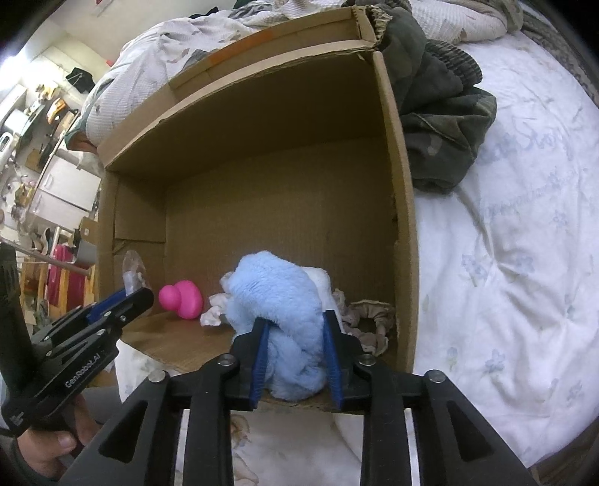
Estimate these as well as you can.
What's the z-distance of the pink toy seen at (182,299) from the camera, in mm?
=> 227mm
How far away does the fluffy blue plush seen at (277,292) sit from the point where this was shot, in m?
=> 0.105m
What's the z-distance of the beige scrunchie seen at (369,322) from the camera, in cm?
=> 17.2cm
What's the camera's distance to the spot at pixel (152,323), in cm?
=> 21.7cm
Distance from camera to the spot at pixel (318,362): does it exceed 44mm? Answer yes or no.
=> yes
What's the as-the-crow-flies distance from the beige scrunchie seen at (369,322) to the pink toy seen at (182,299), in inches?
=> 7.5in
